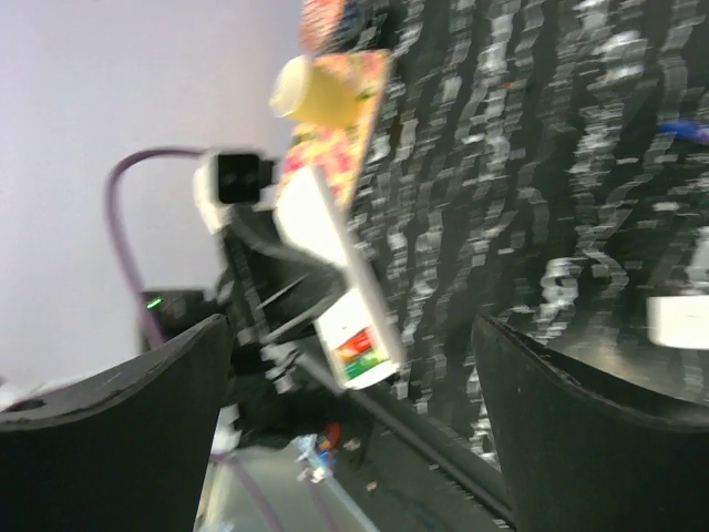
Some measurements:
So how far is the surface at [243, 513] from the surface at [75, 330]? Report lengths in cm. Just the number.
44.3
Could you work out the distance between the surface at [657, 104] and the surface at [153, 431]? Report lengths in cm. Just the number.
39.4
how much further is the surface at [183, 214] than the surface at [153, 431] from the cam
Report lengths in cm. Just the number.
63.9
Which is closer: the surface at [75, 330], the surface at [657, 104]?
surface at [657, 104]
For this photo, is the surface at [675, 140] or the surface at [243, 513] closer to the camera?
surface at [675, 140]
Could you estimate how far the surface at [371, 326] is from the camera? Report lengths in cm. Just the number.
23.1
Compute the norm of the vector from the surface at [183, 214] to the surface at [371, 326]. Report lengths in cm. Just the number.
59.7
